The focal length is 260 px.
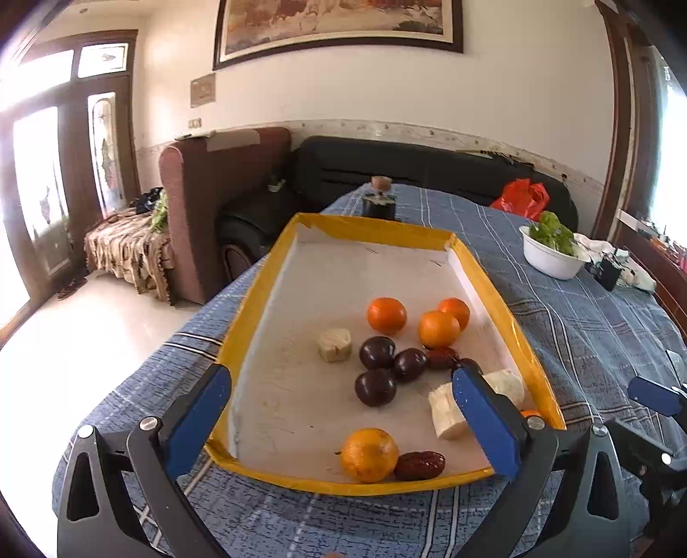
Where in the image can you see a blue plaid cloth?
[601,326]

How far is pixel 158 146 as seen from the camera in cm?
190.6

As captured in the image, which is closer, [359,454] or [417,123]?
[359,454]

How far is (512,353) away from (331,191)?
1507 mm

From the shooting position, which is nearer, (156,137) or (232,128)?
(232,128)

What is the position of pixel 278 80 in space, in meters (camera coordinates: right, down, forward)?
(-0.468, -1.508, 1.435)

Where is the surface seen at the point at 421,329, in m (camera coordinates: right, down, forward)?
(0.067, 0.034, 0.217)

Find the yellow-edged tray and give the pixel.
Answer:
[369, 229]

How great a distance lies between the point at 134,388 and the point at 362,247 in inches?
12.61

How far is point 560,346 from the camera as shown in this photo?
0.22 metres

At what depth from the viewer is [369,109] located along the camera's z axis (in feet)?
4.69

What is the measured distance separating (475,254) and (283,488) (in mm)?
399

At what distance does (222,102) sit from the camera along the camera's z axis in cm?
160.5

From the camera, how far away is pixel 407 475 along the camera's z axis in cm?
12.2

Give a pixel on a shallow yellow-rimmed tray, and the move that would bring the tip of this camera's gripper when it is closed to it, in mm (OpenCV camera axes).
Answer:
(266, 300), offset (-72, -24, 115)

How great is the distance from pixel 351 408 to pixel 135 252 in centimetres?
171.7

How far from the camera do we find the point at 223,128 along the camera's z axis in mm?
1736

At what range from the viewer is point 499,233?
0.49 meters

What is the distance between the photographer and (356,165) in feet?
4.79
